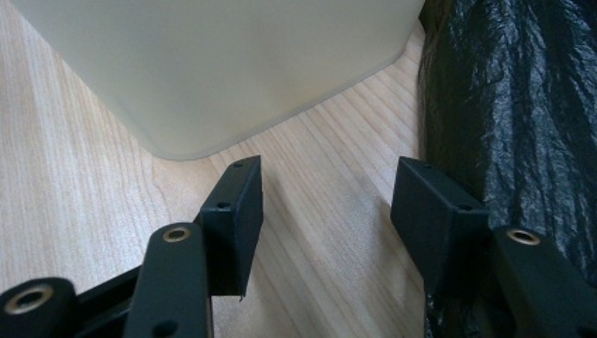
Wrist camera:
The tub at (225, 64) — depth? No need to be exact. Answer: 9cm
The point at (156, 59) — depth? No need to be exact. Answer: 8cm
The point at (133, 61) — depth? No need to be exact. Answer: 8cm
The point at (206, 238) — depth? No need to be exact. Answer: 7cm
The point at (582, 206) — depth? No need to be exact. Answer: 9cm
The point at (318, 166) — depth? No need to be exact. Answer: 12cm
